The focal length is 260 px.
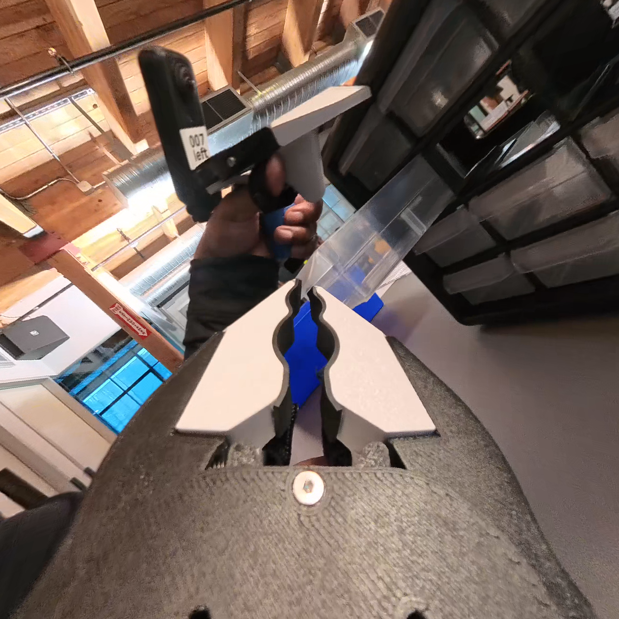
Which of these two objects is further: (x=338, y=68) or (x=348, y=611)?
(x=338, y=68)

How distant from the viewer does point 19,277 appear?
2446 mm

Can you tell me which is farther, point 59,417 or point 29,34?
point 59,417

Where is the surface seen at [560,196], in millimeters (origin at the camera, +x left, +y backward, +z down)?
(-140, -145, -63)

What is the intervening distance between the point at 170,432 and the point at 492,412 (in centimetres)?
19.1

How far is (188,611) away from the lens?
3.7cm

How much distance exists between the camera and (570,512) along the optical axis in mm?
109

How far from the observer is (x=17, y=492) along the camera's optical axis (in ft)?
1.424

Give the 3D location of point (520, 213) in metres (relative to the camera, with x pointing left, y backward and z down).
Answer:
(-0.133, -0.164, -0.060)

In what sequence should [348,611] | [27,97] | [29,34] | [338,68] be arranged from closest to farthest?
1. [348,611]
2. [29,34]
3. [27,97]
4. [338,68]

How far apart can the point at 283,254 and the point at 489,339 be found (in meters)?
0.204

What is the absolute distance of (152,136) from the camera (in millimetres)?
2824

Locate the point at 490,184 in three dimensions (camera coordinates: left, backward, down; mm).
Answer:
(-113, -163, -78)

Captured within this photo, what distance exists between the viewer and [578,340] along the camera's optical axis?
16.4 centimetres

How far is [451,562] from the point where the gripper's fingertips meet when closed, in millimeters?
126

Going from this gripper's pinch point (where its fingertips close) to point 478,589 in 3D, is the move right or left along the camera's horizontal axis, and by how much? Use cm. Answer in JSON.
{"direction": "right", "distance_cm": 2.7}

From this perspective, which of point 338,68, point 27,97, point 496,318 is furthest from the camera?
point 338,68

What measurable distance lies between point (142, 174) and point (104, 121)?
82.3cm

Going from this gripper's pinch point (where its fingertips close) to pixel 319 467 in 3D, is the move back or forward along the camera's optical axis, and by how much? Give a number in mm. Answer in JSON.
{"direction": "back", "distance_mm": 99}

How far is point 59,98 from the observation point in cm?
203.9

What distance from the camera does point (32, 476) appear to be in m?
2.113

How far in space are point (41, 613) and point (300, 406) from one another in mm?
412

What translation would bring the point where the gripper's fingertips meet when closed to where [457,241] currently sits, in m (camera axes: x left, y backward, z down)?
(-0.118, -0.052, -0.039)

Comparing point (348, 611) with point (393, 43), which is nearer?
point (348, 611)

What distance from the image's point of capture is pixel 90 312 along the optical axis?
3724 millimetres

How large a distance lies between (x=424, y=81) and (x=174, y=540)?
21.7 cm

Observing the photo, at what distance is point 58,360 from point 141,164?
303.2 cm
